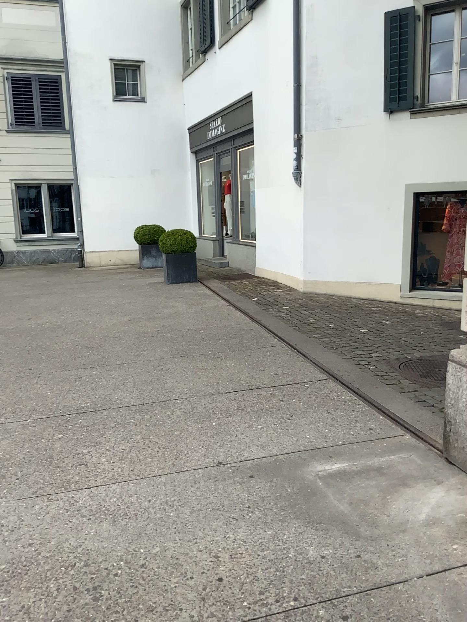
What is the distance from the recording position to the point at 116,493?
2684mm

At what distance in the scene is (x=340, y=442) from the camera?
3115mm

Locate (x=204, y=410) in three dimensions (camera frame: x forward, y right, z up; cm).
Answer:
(372, -20, -77)

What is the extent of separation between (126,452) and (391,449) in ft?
5.15

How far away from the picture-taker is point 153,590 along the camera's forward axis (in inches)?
78.3

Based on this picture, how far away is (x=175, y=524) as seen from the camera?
2.39 m

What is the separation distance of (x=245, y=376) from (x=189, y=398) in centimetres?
63

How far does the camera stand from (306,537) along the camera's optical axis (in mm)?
2248

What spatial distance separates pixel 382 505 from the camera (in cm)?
245

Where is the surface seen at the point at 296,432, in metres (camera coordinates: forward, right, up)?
(3.29, 0.41, -0.82)

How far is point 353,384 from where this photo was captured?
4.04 meters

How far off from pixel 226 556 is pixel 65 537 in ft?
2.46

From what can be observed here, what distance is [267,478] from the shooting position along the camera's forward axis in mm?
2762

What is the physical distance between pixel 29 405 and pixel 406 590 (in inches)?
119

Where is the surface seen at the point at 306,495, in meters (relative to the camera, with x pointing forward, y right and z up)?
(2.57, 0.37, -0.95)

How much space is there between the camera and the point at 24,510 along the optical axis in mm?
2574
